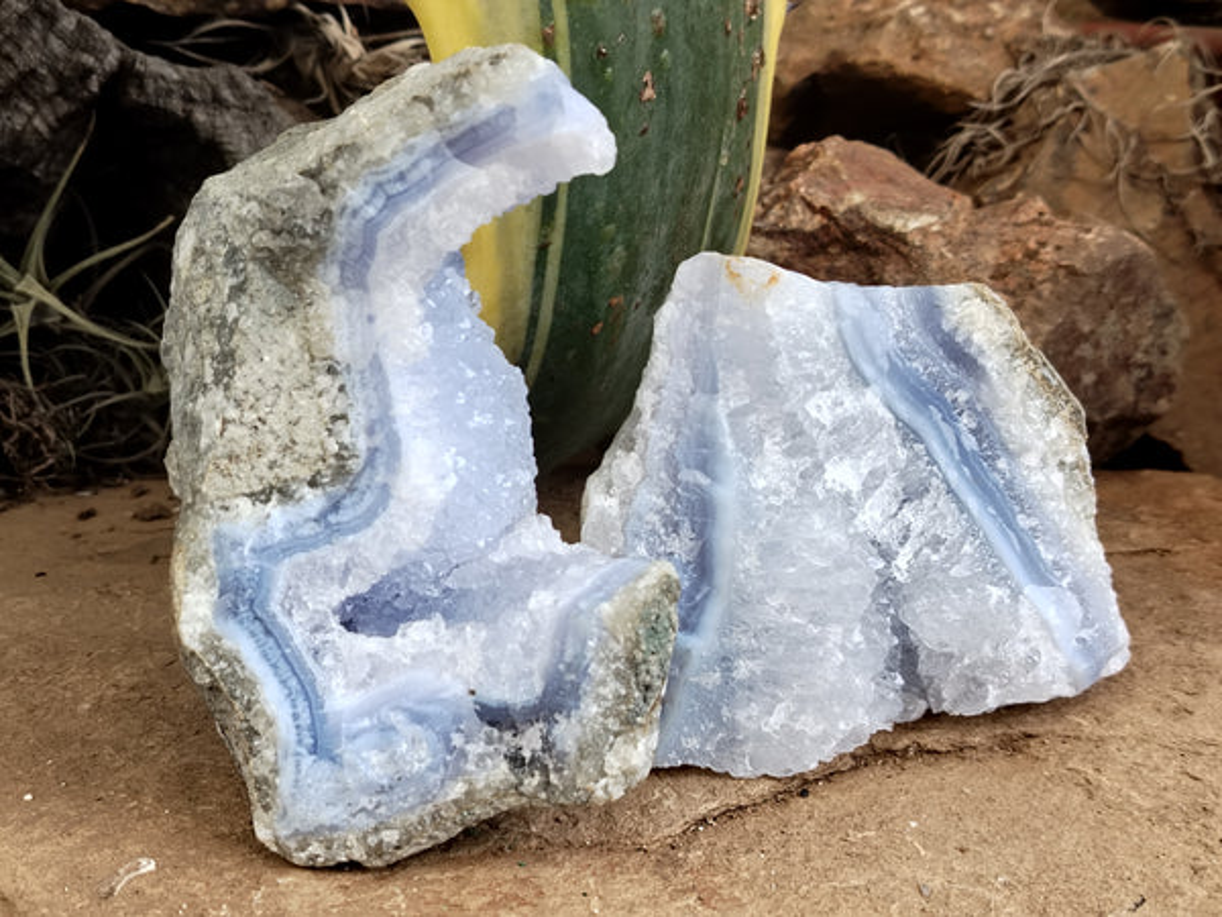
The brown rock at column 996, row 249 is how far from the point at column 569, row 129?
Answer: 25.1 cm
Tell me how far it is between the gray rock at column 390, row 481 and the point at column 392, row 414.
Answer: 1.2 cm
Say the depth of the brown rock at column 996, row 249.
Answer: 56.2 cm
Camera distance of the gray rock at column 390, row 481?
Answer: 35.1 cm
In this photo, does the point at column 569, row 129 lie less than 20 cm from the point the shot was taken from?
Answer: no
